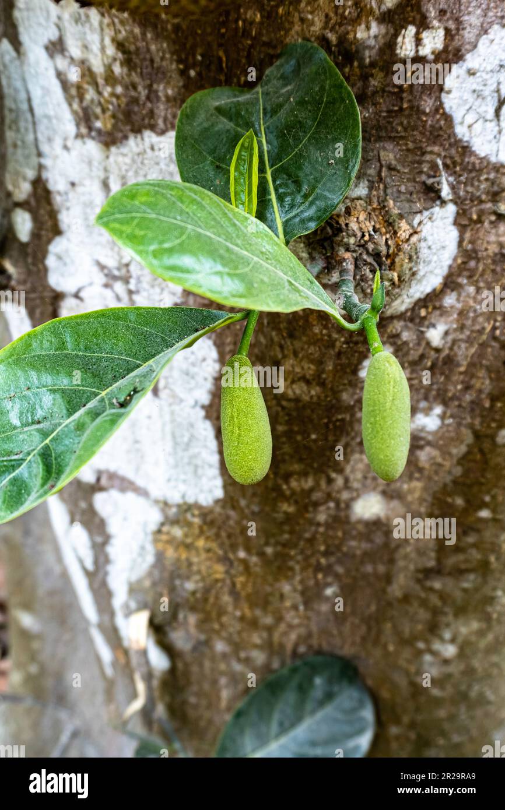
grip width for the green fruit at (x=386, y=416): 18 mm
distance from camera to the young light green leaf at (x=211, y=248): 310 mm
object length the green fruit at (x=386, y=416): 49 mm
